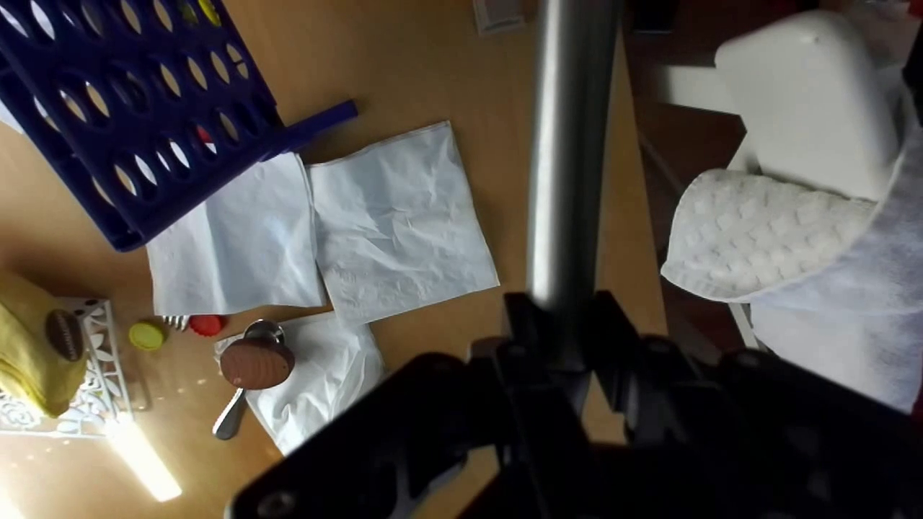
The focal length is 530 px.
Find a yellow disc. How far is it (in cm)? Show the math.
Location: (146, 336)
Edge pixels: (130, 328), (161, 344)
Span in pixels = √((161 - 130)² + (344 - 328)²) = 35 px
Real span ≈ 3.4 cm
Depth = focal length · real span / span in pixels = 530 · 3.4 / 35 = 51.5 cm
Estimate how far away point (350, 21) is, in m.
0.415
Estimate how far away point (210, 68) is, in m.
0.324
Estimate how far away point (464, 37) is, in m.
0.417
